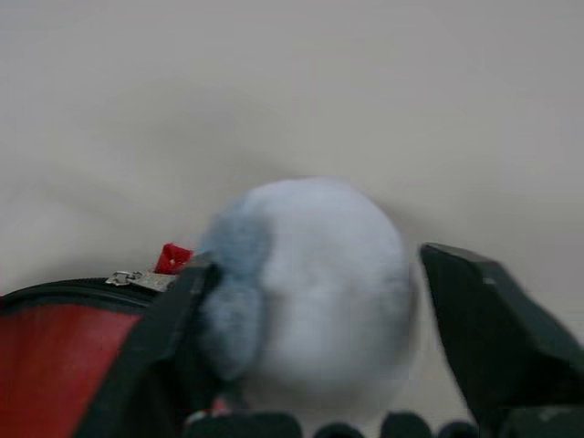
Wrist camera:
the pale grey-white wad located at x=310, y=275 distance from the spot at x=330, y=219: 1.7 centimeters
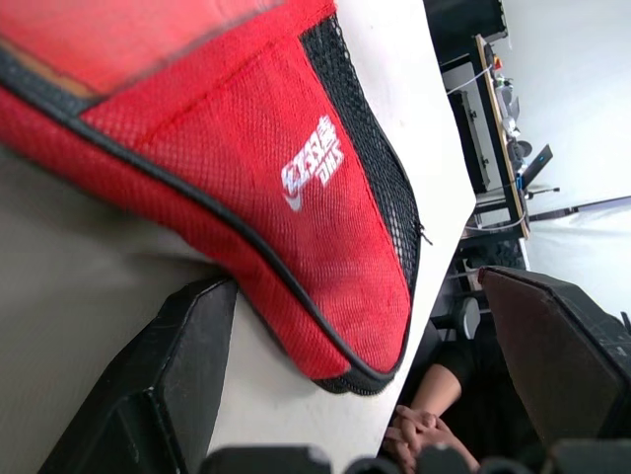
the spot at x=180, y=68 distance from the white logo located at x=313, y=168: 4.5 centimeters
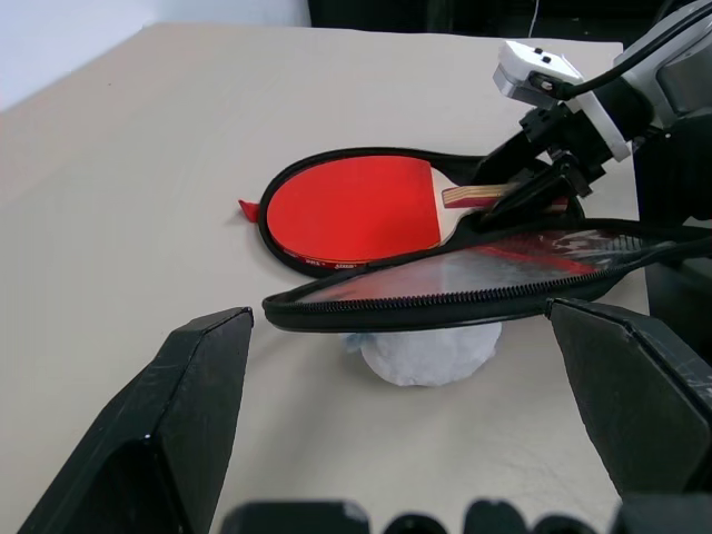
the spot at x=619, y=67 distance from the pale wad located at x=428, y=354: 19.9 centimeters
